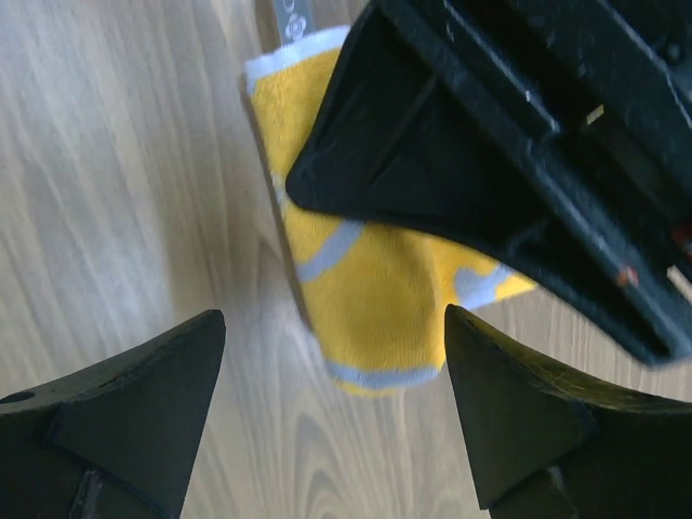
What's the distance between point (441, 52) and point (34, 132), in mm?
143 mm
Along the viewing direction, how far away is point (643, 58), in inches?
2.8 in
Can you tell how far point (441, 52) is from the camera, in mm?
88 mm
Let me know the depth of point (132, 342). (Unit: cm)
17.6 cm
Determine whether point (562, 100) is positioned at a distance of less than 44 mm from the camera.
No
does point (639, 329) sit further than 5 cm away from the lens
Yes
